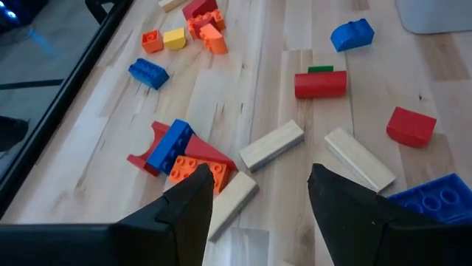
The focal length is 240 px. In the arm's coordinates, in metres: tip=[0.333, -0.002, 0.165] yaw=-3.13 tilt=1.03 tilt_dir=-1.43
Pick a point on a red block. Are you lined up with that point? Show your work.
Red block: pixel (410, 126)
Spot straight below the gripper: (283, 251)
Error right in the image ~ 0.144 m
Error up in the image ~ 0.103 m
Image right, in the arm's axes = (cos(yaw), sin(yaw)) = (cos(-3.13), sin(-3.13)) = (-1.000, -0.012)
Image up, in the arm's axes = (-sin(yaw), cos(yaw)) = (0.012, -1.000)
Move = error right * image right + error up * image up = 0.144 * (-1.000, -0.012) + 0.103 * (0.012, -1.000) = (-0.143, -0.105) m
Target = tip + move = (0.333, -0.002) + (-0.143, -0.105) = (0.190, -0.107) m
Length of the move = sqrt((-0.143)**2 + (-0.105)**2) = 0.177 m
Lined up (within 0.02 m)? 0.177 >= 0.02, so no
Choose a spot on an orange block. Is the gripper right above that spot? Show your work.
Orange block: pixel (151, 41)
Spot straight below the gripper: (283, 251)
Error right in the image ~ -0.187 m
Error up in the image ~ 0.338 m
Image right, in the arm's axes = (cos(yaw), sin(yaw)) = (cos(-3.13), sin(-3.13)) = (-1.000, -0.012)
Image up, in the arm's axes = (-sin(yaw), cos(yaw)) = (0.012, -1.000)
Move = error right * image right + error up * image up = -0.187 * (-1.000, -0.012) + 0.338 * (0.012, -1.000) = (0.191, -0.336) m
Target = tip + move = (0.333, -0.002) + (0.191, -0.336) = (0.524, -0.338) m
Length of the move = sqrt(0.191**2 + (-0.336)**2) = 0.386 m
Lined up (within 0.02 m)? 0.386 >= 0.02, so no
